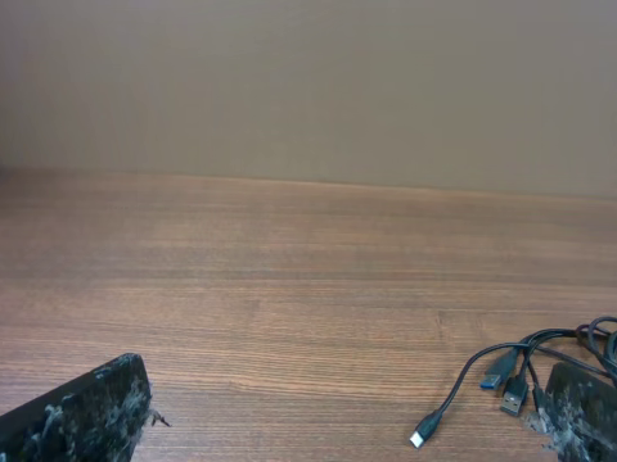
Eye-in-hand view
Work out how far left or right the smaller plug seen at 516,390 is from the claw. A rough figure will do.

Right 5 in.

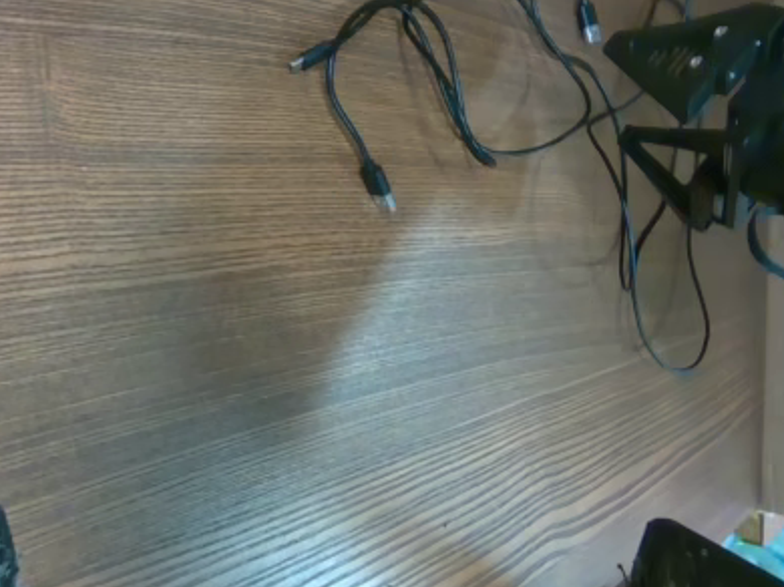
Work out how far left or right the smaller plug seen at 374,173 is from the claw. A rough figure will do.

Right 1 in.

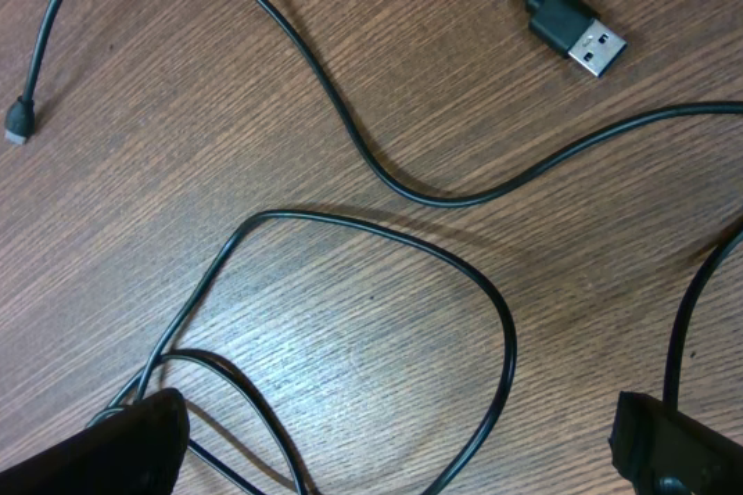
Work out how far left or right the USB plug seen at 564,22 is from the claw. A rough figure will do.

Right 2 in.

